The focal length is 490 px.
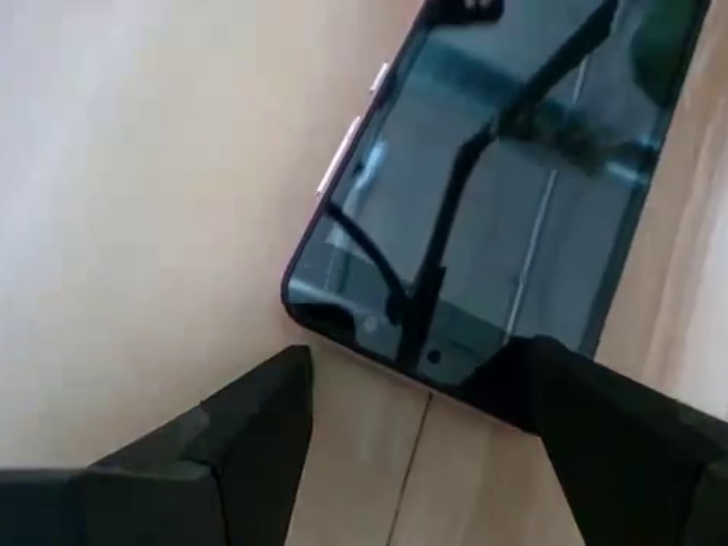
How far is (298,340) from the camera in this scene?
10.6cm

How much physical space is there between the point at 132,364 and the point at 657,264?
12.7 centimetres

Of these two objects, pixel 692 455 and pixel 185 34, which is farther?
pixel 185 34

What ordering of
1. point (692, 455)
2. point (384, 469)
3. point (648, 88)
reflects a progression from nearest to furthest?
point (692, 455) → point (384, 469) → point (648, 88)

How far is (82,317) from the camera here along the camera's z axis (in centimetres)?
10.0

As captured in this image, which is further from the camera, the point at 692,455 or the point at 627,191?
the point at 627,191

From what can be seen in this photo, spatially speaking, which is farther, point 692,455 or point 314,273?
point 314,273

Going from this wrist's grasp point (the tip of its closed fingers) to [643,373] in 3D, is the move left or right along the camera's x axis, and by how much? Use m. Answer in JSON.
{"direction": "right", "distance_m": 0.055}

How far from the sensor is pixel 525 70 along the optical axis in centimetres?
12.1

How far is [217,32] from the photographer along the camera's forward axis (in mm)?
116

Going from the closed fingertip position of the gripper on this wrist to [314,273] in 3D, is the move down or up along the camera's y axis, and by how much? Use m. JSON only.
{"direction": "up", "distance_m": 0.020}

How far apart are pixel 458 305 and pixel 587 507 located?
0.047 metres

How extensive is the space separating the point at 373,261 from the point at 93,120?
0.068 metres

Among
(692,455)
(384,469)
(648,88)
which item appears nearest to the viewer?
(692,455)

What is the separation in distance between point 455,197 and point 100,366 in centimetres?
8.3

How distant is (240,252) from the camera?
0.107m

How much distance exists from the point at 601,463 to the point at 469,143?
0.074 metres

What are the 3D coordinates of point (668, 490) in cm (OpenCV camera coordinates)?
(4.0, 2.9, 6.2)

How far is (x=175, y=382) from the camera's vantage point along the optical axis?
10.1 centimetres

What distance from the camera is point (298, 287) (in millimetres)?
104

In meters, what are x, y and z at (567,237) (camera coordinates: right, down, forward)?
(0.049, -0.009, 0.117)

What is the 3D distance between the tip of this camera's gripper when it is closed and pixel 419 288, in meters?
0.017

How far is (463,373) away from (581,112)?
0.072 m

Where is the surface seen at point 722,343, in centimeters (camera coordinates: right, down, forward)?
(9.4, 1.8, 12.3)

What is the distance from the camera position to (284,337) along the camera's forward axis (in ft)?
0.347

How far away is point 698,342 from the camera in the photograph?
0.122m

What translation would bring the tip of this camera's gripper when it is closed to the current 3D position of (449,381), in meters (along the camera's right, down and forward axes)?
(0.004, 0.003, -0.003)
